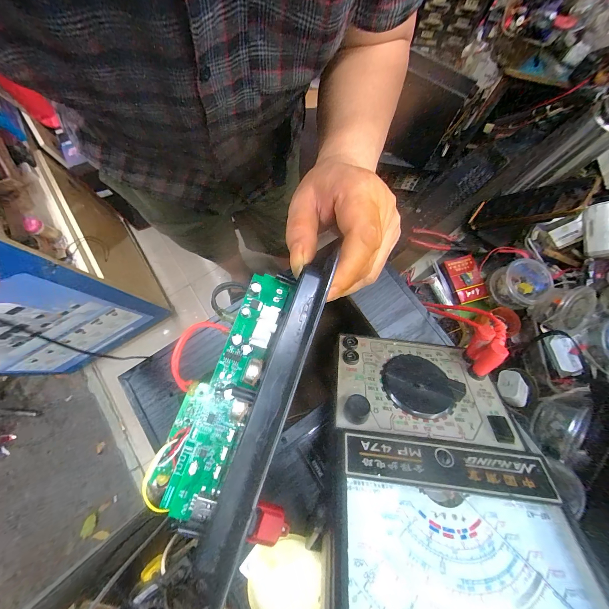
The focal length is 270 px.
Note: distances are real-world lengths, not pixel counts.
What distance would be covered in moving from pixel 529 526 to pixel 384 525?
0.068 m

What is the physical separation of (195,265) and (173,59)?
1.205 meters

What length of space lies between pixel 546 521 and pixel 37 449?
1.953 meters

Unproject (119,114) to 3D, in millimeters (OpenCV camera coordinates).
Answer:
(-197, -202, 286)

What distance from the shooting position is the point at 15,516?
3.939 ft

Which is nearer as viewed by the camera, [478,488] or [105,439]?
[478,488]

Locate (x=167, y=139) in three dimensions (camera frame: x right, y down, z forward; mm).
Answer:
(-171, -205, 335)

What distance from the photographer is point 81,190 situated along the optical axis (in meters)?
1.083

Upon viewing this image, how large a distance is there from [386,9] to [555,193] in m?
0.438

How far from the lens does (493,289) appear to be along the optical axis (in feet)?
1.577

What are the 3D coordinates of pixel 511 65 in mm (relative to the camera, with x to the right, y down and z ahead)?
(491, -566, 637)

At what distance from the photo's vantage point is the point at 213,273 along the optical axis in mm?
1344

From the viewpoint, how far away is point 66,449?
1.313 m

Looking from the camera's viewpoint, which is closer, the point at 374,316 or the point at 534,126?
the point at 374,316

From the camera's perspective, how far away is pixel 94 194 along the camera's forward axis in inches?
44.47

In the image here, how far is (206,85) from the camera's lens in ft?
0.842

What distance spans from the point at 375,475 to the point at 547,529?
0.267 ft

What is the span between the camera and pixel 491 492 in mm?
127

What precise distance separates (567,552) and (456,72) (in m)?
1.214

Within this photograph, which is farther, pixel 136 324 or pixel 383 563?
pixel 136 324

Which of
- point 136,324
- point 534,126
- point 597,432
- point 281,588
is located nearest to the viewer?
point 281,588

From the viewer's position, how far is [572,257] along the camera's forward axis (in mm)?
445

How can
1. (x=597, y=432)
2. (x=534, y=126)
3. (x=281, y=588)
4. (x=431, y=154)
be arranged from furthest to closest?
(x=431, y=154), (x=534, y=126), (x=597, y=432), (x=281, y=588)
